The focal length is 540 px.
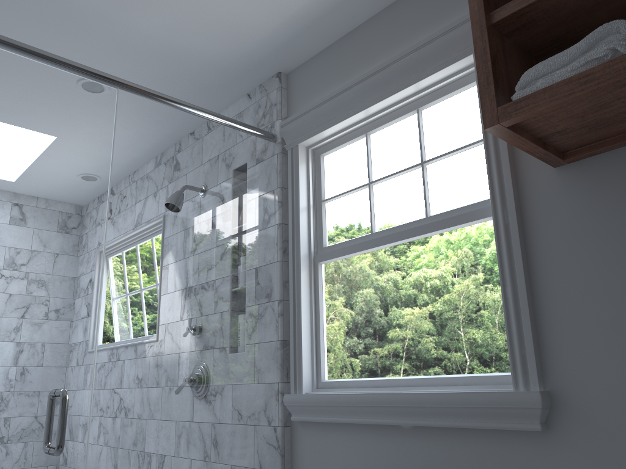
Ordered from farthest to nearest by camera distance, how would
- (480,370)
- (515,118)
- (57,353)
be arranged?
(480,370) → (57,353) → (515,118)

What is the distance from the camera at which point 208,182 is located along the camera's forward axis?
631 centimetres

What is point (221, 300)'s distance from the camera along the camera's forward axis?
5.45 m

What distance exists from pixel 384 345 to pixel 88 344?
9.47 meters

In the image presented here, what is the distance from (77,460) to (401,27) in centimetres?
478

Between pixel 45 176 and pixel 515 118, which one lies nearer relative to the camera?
pixel 515 118

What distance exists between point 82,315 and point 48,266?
71 centimetres

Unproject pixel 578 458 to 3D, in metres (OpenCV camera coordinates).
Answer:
(0.64, 0.54, 1.30)

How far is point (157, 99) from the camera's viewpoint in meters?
2.04

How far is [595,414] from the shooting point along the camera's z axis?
1.29m

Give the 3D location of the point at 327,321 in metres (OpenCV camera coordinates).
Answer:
(0.38, 2.33, 14.51)

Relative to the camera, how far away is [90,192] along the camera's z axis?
6584mm

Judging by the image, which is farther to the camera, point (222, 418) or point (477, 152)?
point (222, 418)

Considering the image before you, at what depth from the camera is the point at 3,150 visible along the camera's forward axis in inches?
245

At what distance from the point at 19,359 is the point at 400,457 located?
486 centimetres

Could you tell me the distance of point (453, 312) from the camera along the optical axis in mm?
13701

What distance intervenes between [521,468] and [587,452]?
0.59 feet

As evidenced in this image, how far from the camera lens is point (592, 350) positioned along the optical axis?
1.32 meters

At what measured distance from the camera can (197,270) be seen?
5.66m

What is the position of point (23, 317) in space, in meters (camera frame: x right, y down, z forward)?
(-2.98, 0.86, 5.58)

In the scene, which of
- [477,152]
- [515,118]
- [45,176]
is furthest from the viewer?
[45,176]

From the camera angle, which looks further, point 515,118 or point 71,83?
point 71,83

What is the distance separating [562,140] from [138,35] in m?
1.68
